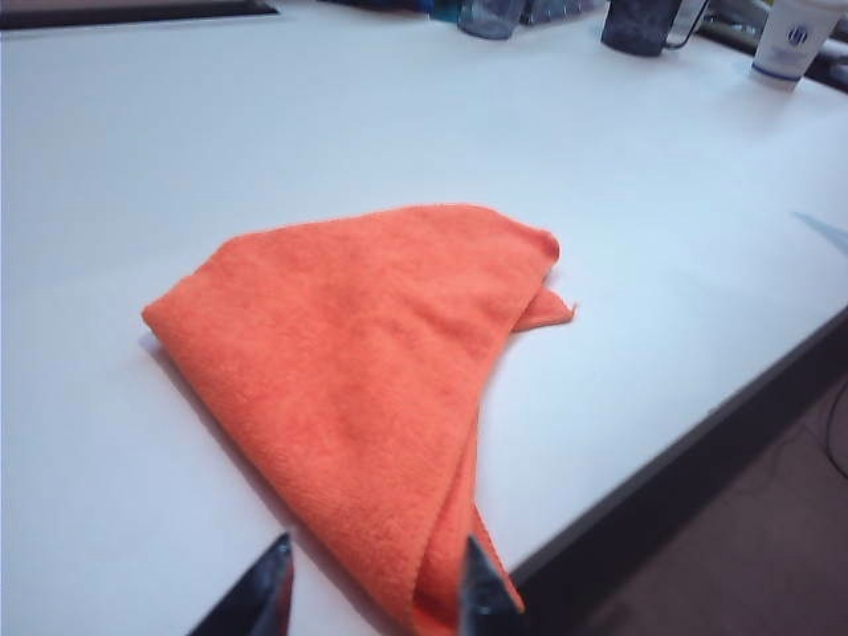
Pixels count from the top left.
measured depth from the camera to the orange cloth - 9.7 in.
